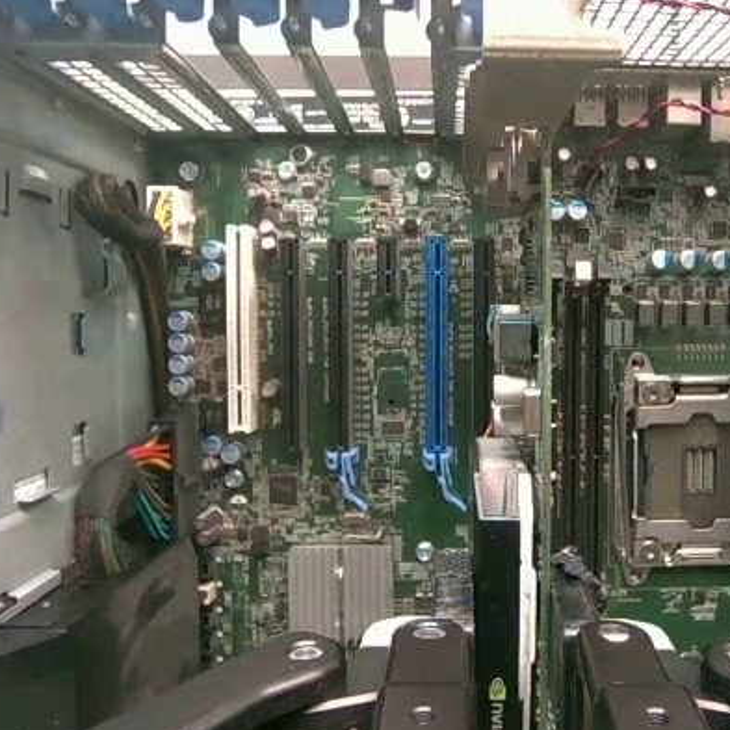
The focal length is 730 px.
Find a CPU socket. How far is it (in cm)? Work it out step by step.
Pixel: (701, 441)
Endpoints: (699, 376), (699, 565)
Size in pixels = 565 − 376 = 189 px
Real size ≈ 8.4 cm
Depth = focal length × real size ÷ size in pixels = 730 × 8.4 ÷ 189 = 32.4 cm
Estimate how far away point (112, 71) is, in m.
0.223
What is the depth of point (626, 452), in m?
0.319
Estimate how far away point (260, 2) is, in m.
0.193
